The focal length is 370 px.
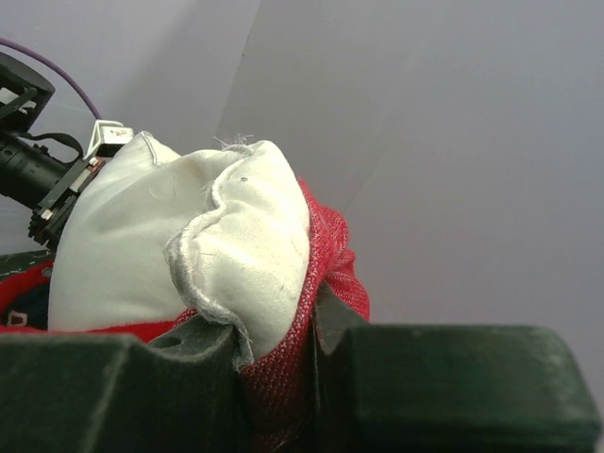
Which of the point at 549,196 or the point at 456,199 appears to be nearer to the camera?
the point at 549,196

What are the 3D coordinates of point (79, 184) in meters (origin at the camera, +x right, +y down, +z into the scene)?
(-0.239, -0.049, 0.394)

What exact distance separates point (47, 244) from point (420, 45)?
1.995ft

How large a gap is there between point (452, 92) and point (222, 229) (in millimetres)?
594

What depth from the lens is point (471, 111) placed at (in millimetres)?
570

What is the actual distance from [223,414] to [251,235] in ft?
0.153

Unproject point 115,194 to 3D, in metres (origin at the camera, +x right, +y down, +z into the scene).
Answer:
(-0.092, -0.017, 0.182)

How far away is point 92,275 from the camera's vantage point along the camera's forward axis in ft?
0.538

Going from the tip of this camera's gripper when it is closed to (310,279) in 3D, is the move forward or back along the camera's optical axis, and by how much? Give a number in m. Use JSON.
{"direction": "back", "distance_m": 0.046}

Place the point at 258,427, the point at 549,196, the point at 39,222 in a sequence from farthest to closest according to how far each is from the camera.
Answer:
1. the point at 549,196
2. the point at 39,222
3. the point at 258,427

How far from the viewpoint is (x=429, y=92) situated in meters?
0.607

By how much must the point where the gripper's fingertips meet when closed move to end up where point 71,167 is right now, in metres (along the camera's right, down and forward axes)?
(-0.236, -0.083, 0.239)

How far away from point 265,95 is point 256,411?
0.821 m

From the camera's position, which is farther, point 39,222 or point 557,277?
point 557,277

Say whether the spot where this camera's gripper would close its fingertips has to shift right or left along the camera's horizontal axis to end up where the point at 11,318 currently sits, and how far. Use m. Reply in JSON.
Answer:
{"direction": "left", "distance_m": 0.274}

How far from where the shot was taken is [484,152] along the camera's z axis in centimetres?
56.1

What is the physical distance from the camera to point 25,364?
3.1cm

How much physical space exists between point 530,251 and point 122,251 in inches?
21.57

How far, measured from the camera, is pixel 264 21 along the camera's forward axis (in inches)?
31.95

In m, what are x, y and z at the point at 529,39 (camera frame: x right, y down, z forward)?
(0.318, -0.267, 0.514)

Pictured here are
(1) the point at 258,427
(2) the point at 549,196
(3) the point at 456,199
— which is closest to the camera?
(1) the point at 258,427

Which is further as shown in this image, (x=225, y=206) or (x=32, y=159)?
(x=32, y=159)

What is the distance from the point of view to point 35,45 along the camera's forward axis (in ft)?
1.962

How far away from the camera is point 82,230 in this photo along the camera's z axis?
18.0 centimetres

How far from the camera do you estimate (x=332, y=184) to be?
741 mm

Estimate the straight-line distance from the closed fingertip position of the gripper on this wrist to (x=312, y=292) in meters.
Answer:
0.047

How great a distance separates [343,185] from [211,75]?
0.400 metres
